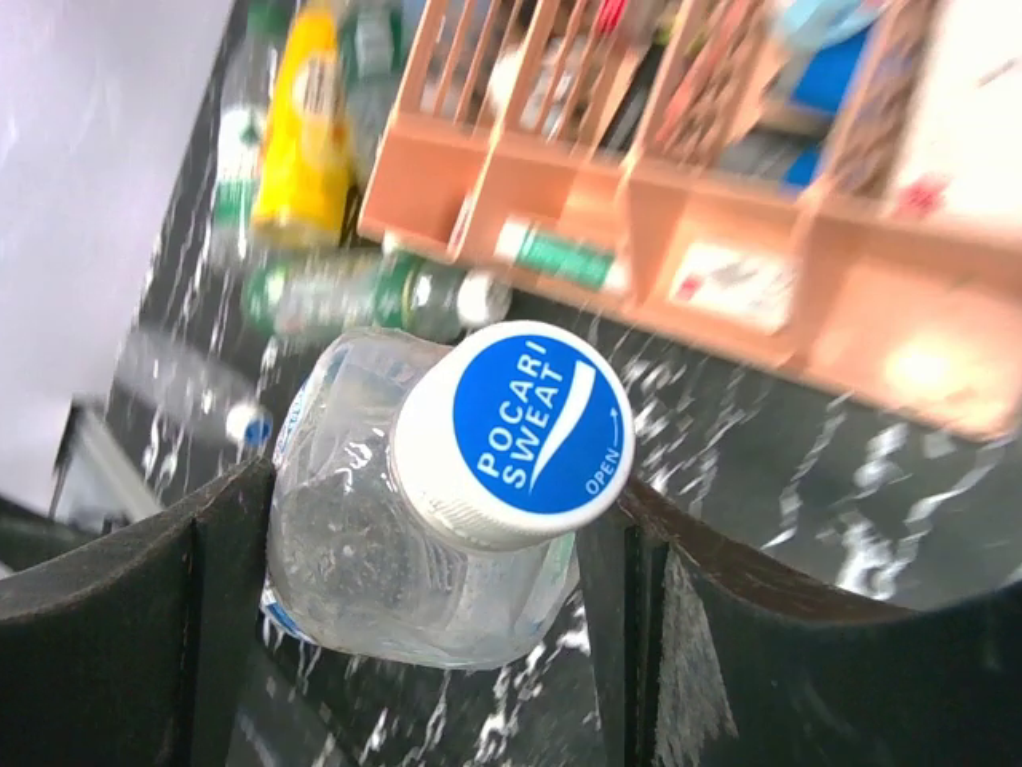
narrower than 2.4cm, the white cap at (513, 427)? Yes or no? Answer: No.
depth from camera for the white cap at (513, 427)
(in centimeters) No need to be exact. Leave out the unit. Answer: 9
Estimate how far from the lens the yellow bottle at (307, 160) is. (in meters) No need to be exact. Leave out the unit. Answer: 0.51
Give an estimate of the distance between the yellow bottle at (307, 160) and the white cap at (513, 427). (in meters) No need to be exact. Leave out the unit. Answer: 0.47
